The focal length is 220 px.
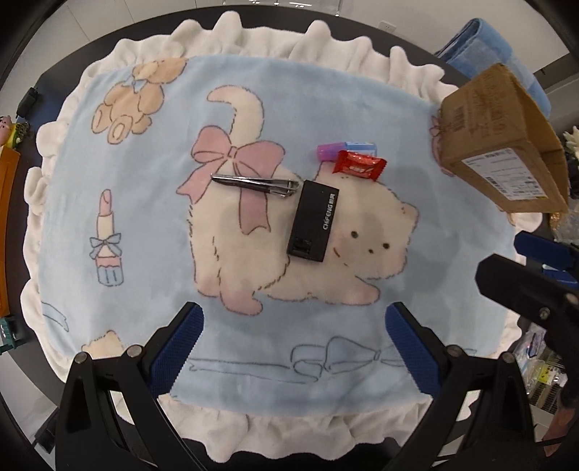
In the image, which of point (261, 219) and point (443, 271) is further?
point (443, 271)

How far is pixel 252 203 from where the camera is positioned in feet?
0.593

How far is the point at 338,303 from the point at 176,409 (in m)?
0.208

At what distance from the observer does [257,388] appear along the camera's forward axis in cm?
17.2

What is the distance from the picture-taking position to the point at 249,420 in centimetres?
16.8

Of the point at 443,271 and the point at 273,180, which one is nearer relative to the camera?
the point at 273,180

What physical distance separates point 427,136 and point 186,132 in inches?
10.28

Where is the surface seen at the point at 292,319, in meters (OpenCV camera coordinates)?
(-0.001, 0.068, 0.181)

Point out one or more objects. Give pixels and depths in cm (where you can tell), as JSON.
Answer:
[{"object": "nail clipper", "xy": [253, 183], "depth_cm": 17.8}, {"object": "open brown cardboard box", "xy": [502, 144]}, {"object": "red snack wrapper", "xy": [358, 165], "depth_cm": 17.4}, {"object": "purple-capped blue tube", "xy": [344, 148], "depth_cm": 17.6}]

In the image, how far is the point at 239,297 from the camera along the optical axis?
17.6cm

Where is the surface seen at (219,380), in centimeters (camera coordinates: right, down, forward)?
(-7.0, 13.2, 16.9)

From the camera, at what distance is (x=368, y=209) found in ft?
0.635

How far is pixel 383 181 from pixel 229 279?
0.167m

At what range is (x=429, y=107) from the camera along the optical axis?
0.679ft

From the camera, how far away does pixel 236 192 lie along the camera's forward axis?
179mm

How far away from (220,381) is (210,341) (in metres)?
0.043

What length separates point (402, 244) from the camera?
7.75 inches
